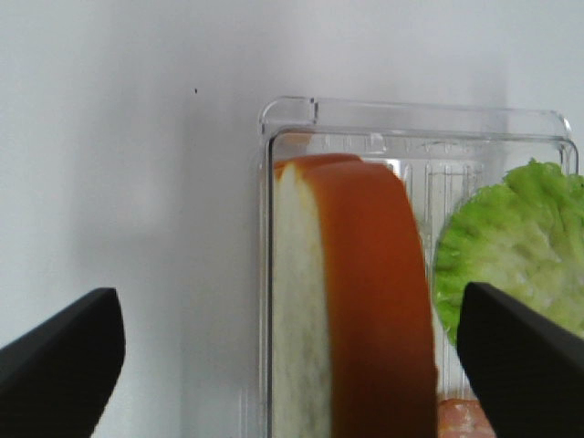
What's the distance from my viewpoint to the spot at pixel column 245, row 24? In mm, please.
206

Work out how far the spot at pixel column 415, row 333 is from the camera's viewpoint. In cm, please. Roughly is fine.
8

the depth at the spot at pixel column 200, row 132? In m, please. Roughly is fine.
0.20

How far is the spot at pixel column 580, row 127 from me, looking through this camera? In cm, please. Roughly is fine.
26

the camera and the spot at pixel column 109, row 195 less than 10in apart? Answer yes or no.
Yes.

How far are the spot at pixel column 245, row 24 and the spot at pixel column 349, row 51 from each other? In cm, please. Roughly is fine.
5

